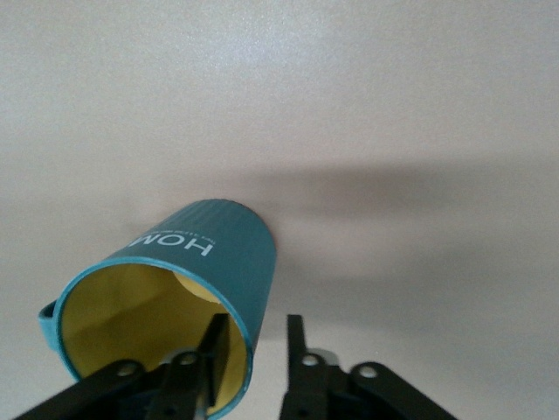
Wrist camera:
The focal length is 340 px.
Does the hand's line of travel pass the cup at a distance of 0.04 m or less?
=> No
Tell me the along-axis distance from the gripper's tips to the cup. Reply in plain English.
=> Looking down the gripper's axis, the fingertips are behind the cup by 0.031 m.
